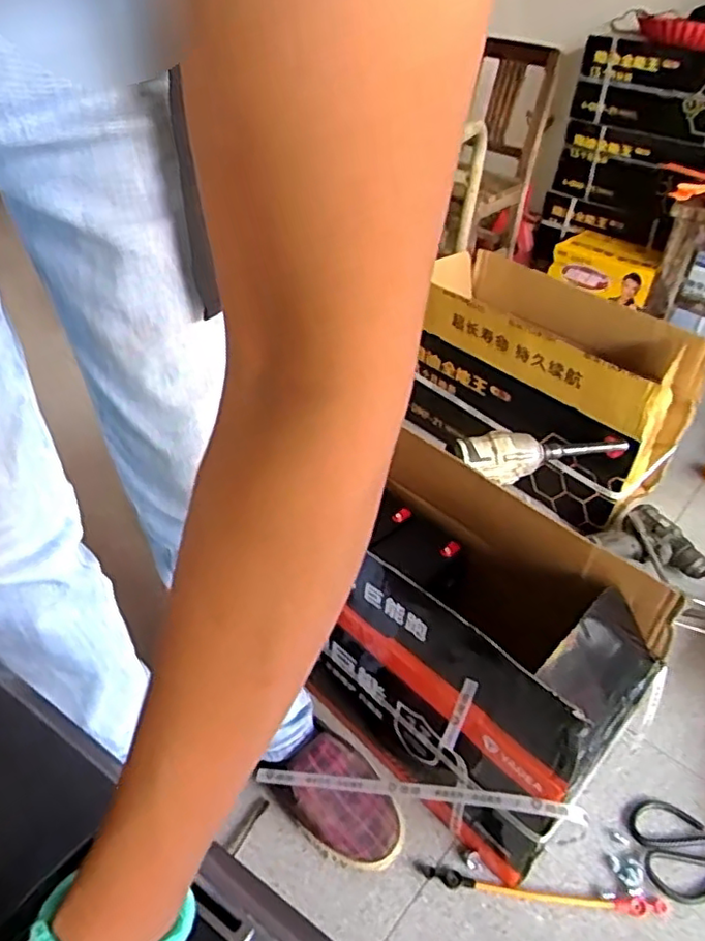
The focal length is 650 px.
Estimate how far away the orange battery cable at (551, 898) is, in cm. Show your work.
Opposite edges: (422, 874), (668, 909)
True size ≈ 24.5 cm
Size in pixels = √((668 - 422)² + (909 - 874)²) = 248 px
Distance = focal length × true size / size in pixels = 650 × 24.5 / 248 = 64.2 cm
